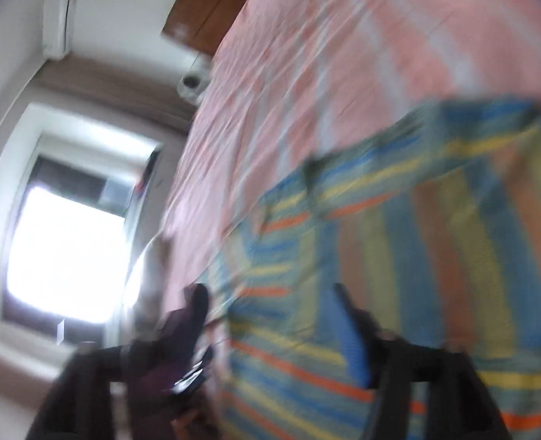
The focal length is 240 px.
<question>Looking at this photo, is the sweater seen at (399, 271) or the surface at (144, 73) farther from where the picture was taken?</question>
<answer>the surface at (144, 73)</answer>
<question>Camera distance of the surface at (186, 223)? Use cm.</question>
<answer>Maybe 65.4 cm.</answer>
<question>Guess how far the surface at (99, 146) is from the lens. Use cm.</question>
<answer>Its depth is about 218.3 cm.</answer>
<question>Out of the surface at (320, 387) and the surface at (296, 180), which one is the farther away?</question>
<answer>the surface at (296, 180)</answer>
<question>Is the separation between the surface at (286, 293) and the camera under 15 cm? Return a boolean.</question>
<answer>false</answer>
<question>Could you estimate how far the surface at (73, 183) is from the camera? Use cm.</question>
<answer>221.6 cm, roughly.</answer>
<question>How far from the surface at (73, 183) is the sweater seen at (399, 271)? Use cm.</question>
<answer>Just about 332.5 cm.</answer>
